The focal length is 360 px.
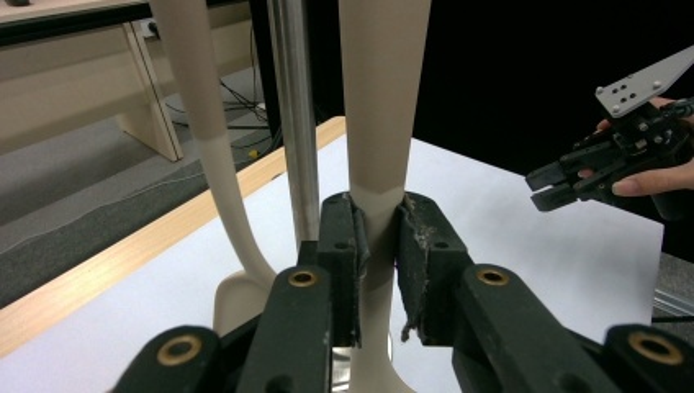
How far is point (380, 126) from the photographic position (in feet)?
0.280

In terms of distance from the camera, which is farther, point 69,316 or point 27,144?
point 27,144

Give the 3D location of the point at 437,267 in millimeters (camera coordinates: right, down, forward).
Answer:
(20, 15, 77)

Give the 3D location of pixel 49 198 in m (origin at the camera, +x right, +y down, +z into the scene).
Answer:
(-1.322, 0.009, 1.567)

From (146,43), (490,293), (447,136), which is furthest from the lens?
(146,43)

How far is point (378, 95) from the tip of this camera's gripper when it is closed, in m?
0.045

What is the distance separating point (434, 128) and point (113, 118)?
191.9cm

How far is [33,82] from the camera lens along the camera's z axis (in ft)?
4.053

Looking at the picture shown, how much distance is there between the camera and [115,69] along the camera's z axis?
4.626 feet

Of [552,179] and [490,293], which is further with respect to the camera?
[552,179]

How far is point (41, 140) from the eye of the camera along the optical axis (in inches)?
51.99

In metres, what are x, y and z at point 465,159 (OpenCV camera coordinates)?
(0.210, -0.066, 0.629)

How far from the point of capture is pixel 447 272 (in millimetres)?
78

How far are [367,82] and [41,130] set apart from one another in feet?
5.541

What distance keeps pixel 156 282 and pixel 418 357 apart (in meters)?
0.313

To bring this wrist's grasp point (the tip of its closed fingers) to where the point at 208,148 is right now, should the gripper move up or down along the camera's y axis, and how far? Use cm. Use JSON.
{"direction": "up", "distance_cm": 2.4}

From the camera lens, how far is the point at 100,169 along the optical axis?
1.743 meters

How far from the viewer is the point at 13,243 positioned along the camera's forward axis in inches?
53.48

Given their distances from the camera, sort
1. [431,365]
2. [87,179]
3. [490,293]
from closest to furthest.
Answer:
[490,293] → [431,365] → [87,179]

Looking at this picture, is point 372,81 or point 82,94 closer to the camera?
point 372,81

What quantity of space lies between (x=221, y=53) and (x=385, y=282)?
1.874 m

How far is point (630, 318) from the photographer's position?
0.387 meters

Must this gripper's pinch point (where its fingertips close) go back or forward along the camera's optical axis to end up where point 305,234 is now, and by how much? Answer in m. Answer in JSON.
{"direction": "forward", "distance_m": 0.130}

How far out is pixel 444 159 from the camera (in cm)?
62.9

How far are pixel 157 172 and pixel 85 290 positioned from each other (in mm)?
1434

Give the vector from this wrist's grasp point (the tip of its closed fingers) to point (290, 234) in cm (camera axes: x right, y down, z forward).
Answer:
(-8.7, 4.5, 37.6)

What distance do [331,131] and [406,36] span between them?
669 mm
